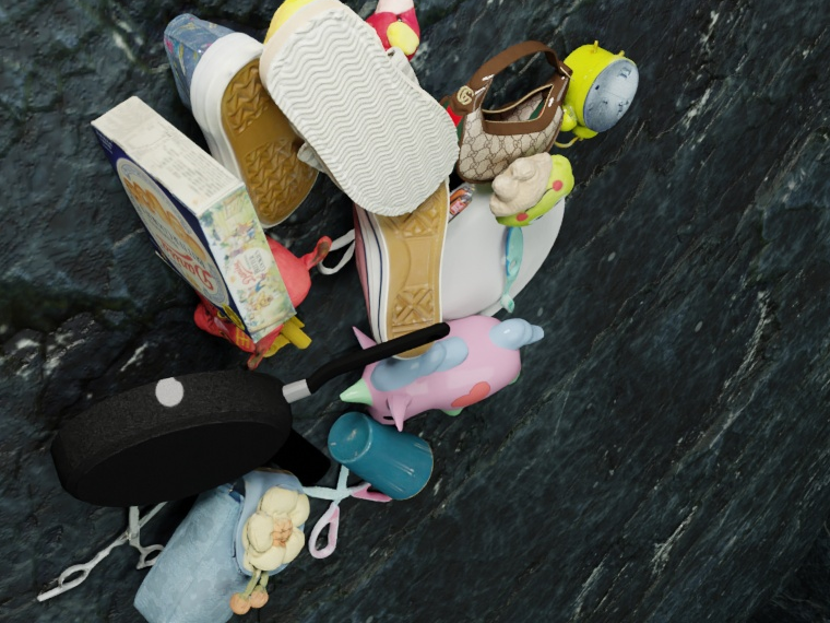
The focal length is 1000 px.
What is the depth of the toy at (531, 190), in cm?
97.4
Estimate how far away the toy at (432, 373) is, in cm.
108.1
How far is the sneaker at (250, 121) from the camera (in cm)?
76.0
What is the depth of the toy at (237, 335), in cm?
87.1
